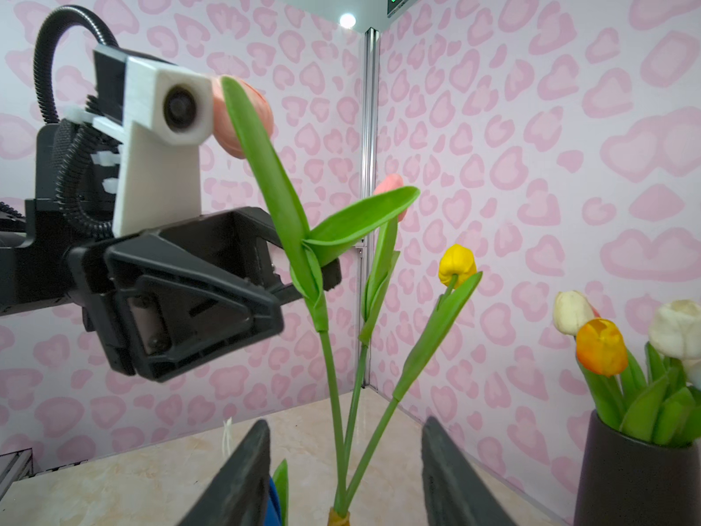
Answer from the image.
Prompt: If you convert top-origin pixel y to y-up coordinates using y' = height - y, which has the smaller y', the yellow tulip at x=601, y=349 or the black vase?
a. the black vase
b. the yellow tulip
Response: a

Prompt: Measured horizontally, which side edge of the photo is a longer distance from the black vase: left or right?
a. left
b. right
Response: a

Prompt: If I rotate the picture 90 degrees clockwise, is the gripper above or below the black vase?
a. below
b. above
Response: b

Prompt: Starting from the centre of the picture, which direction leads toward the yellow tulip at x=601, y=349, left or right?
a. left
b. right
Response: b

